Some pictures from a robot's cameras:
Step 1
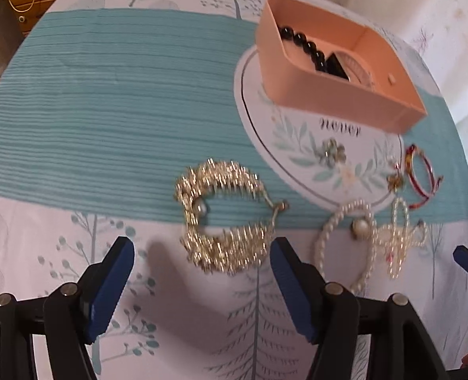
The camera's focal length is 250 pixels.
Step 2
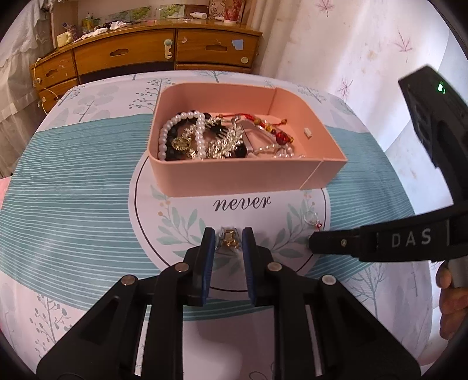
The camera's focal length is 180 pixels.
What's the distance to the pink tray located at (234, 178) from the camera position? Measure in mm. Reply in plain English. Looks like 144 mm.
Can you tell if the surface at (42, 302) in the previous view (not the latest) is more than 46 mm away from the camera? yes
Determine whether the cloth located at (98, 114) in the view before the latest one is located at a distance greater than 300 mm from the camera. no
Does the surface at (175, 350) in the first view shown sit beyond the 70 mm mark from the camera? yes
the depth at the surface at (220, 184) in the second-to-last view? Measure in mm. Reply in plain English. It's about 162 mm away.
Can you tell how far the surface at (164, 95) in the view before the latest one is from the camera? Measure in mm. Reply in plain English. Estimated at 175 mm.
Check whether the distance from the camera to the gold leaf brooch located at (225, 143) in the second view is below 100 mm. no
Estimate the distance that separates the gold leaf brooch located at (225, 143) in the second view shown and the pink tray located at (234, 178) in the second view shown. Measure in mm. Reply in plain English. Roughly 36 mm in a straight line.
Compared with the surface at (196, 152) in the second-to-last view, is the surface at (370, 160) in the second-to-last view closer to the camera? no
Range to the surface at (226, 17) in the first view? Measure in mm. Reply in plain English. Close to 229 mm.
